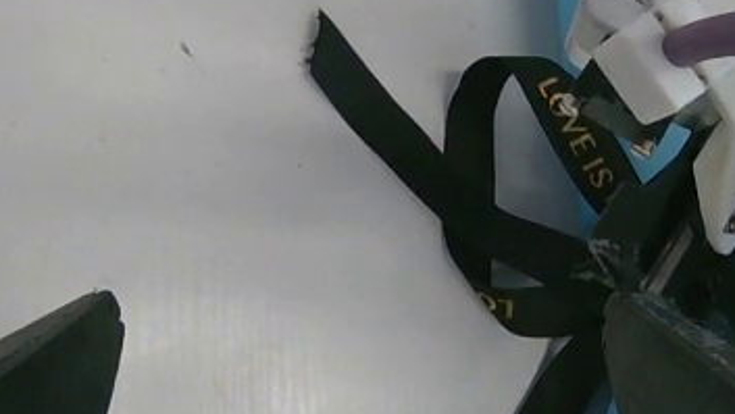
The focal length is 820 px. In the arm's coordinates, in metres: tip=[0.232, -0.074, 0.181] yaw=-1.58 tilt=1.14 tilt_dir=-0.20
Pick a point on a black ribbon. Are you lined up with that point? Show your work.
Black ribbon: at (450, 177)
Spot straight below the gripper: (199, 354)
Error right in the image ≈ 0.104 m
Error up in the image ≈ 0.077 m
Image right, in the arm's axes = (cos(yaw), sin(yaw)) = (cos(-1.58), sin(-1.58)) = (-0.009, -1.000)
Image up, in the arm's axes = (-sin(yaw), cos(yaw)) = (1.000, -0.009)
Move = error right × image right + error up × image up = 0.104 × (-0.009, -1.000) + 0.077 × (1.000, -0.009) = (0.076, -0.105) m
Goal = tip + move = (0.232, -0.074) + (0.076, -0.105) = (0.308, -0.179) m
Distance to move = √(0.076² + (-0.105)²) = 0.130 m
Lined up (within 0.02 m)? 0.130 ≥ 0.02, so no
